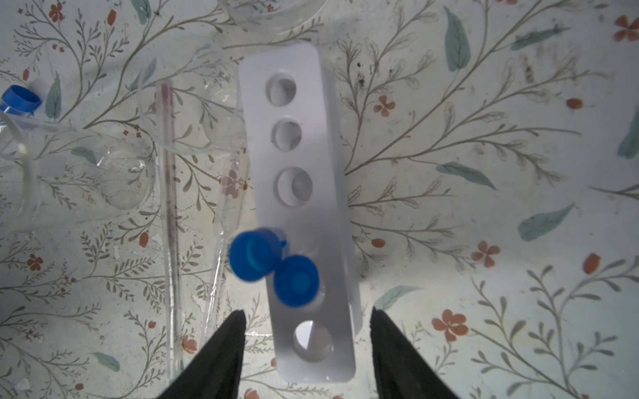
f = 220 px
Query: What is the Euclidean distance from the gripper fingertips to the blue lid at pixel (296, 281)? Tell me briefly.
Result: About 4.3 cm.
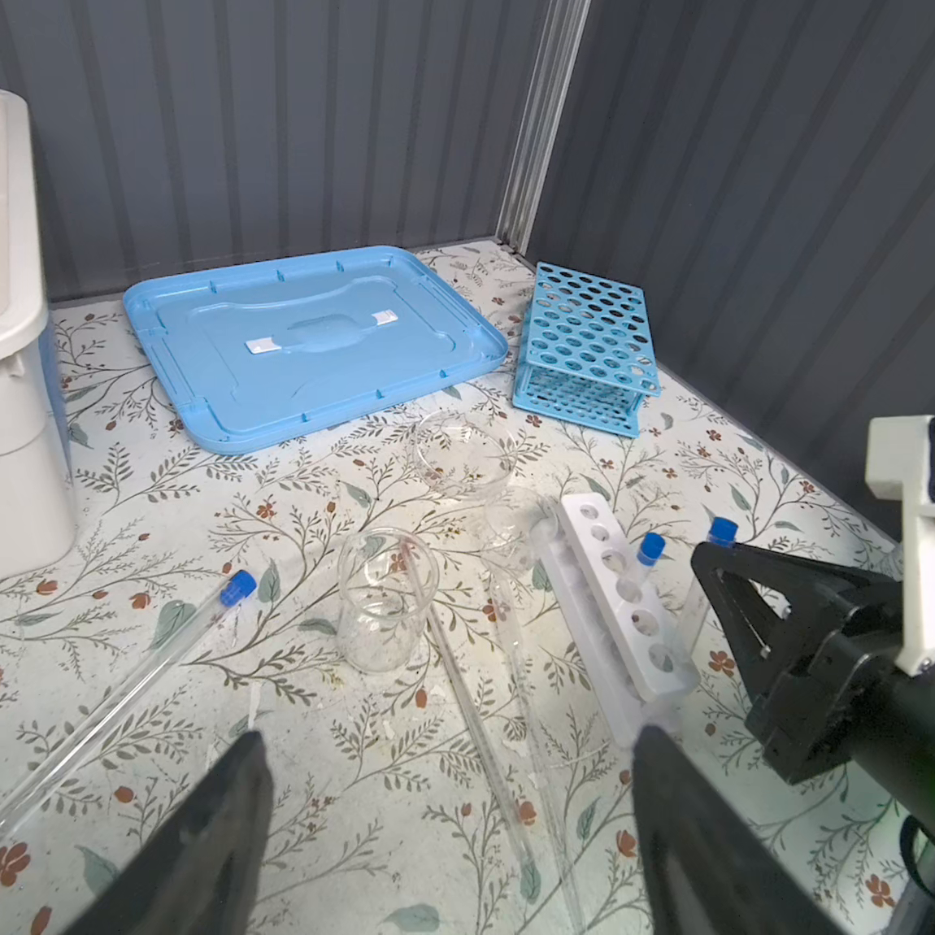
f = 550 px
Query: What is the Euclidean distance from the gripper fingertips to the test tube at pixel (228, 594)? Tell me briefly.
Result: About 28.6 cm.
